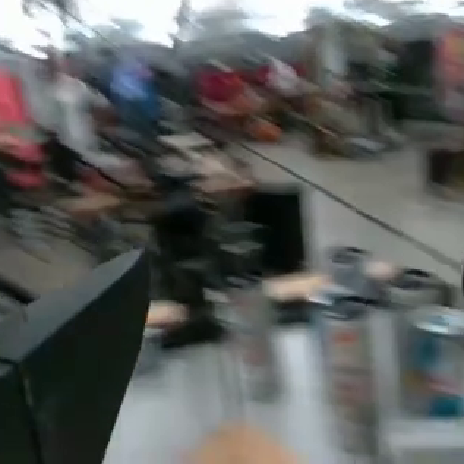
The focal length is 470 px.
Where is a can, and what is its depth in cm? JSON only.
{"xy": [352, 382], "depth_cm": 47.7}
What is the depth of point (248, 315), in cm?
57.1
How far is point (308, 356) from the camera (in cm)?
67.2
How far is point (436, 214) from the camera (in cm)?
362.5
